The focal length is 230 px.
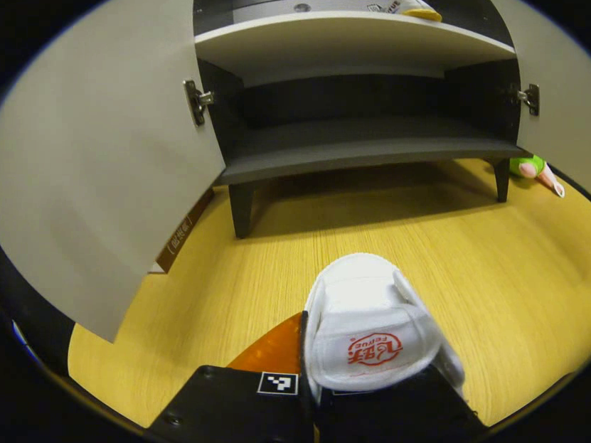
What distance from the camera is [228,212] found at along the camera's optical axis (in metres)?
0.42

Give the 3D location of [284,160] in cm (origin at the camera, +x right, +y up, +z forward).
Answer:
(-1.3, 7.7, 24.5)

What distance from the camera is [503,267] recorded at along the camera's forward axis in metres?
0.18

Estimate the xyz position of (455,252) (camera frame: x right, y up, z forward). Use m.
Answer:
(0.194, -0.045, 0.227)

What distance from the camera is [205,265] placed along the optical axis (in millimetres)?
310

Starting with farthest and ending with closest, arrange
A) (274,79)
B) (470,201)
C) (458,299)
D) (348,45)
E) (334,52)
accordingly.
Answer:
(274,79) → (470,201) → (334,52) → (348,45) → (458,299)

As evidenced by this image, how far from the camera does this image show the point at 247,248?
1.067 ft

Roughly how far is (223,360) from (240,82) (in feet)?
1.60

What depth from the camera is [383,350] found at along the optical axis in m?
0.08

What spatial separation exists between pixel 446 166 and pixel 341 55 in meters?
0.35

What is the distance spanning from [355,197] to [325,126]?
14.9cm

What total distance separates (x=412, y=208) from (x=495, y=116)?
9.56 inches

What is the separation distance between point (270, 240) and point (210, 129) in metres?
0.19

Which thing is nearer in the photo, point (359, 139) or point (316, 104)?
point (359, 139)

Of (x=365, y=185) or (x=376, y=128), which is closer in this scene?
(x=376, y=128)

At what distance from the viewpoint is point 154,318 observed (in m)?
0.24

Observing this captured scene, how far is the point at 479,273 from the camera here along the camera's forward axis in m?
0.19

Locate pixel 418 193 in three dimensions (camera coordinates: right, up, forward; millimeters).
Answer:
(211, 56, 349)

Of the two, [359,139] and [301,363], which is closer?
[301,363]

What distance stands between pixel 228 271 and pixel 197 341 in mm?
117

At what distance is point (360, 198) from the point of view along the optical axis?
372mm

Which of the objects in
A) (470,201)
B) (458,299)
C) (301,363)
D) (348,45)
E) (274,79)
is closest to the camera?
(301,363)

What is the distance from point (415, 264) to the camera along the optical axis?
9.11 inches
